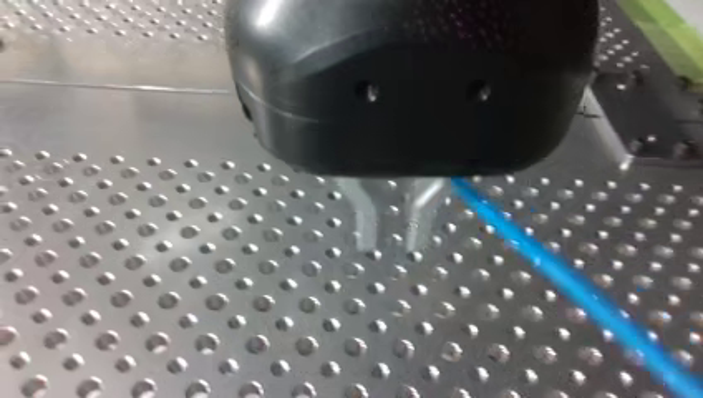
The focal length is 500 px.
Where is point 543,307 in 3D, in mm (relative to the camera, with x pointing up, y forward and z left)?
(-42, 231, -85)

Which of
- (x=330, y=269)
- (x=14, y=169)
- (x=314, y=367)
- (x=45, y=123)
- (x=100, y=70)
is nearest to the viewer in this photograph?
(x=314, y=367)

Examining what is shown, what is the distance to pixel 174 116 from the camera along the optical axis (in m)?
0.309

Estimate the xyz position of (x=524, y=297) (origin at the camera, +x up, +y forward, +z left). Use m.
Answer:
(-0.038, 0.234, -0.077)

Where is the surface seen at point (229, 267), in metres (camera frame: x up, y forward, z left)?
(-0.025, 0.237, 0.060)

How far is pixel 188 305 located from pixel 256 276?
0.032 meters

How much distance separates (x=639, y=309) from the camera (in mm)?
234

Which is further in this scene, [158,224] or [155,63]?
[155,63]

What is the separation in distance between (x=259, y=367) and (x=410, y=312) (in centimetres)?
6.9

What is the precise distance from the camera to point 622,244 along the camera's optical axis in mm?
262

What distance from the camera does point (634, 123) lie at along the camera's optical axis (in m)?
0.333

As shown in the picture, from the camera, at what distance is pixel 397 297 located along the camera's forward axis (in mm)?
229

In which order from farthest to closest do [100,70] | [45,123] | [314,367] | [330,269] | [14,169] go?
[100,70]
[45,123]
[14,169]
[330,269]
[314,367]

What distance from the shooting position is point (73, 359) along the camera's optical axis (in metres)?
0.199

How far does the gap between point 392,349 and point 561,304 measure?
83 millimetres

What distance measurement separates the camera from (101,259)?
9.15 inches

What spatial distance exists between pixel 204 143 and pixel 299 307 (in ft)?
0.417

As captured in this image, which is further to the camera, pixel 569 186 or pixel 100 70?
pixel 100 70

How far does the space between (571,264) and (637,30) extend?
0.298m

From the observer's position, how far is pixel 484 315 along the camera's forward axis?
225mm

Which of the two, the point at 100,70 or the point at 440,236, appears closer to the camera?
the point at 440,236

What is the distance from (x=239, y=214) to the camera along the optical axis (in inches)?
10.15

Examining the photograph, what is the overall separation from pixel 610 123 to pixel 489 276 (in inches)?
6.43
